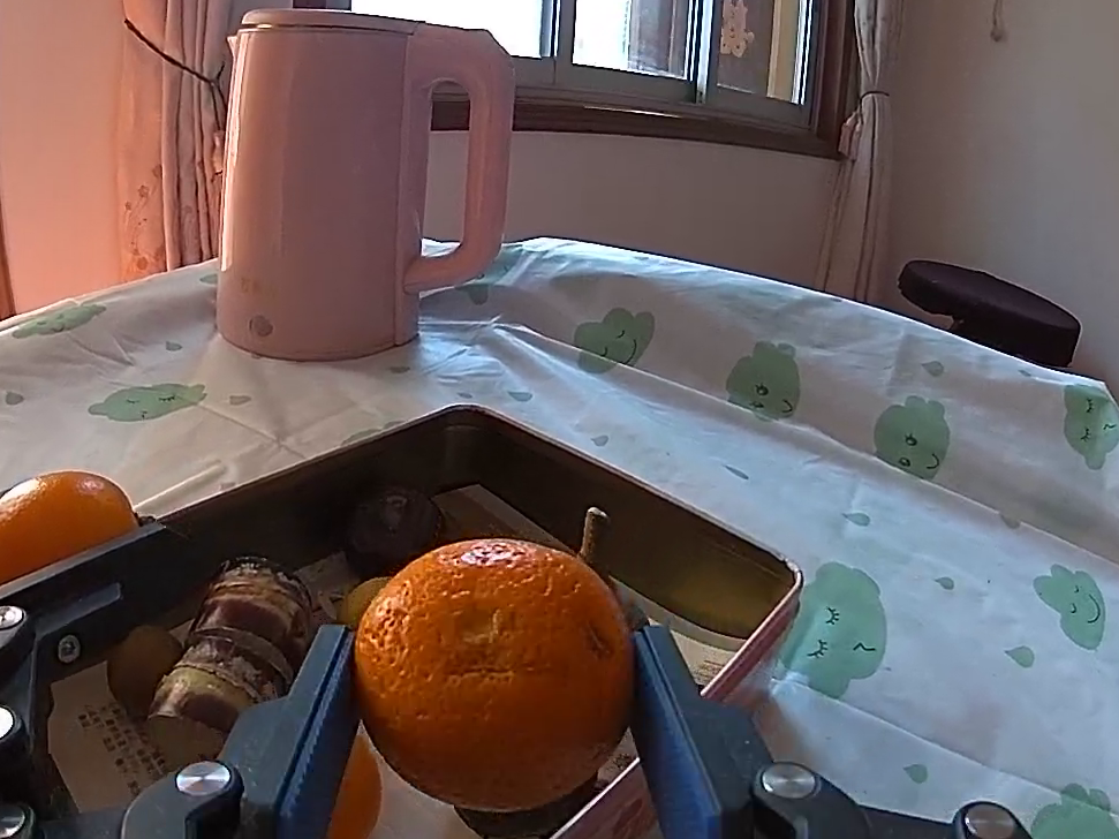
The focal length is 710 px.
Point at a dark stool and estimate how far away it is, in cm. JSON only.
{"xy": [995, 312], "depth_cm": 150.9}
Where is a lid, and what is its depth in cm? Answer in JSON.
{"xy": [258, 16], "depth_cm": 33.9}
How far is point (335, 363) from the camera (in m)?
0.421
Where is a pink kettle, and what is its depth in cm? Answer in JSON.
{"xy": [322, 271], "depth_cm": 40.3}
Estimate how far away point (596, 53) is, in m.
1.431
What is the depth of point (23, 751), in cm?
7.0
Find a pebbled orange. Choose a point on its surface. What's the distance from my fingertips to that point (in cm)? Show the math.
Where the fingertips would meet: at (493, 654), depth ≈ 12.9 cm
Pebbled orange: at (494, 651), depth ≈ 9.8 cm
Forward = object depth − fingertip depth = 9.8 − 12.9 = -3.1 cm
Right of the fingertips ≈ 0.0 cm
Down from the fingertips ≈ -0.9 cm
Distance = √(forward² + right² + down²) = √((-3.1)² + 0.0² + (-0.9)²) = 3.2 cm
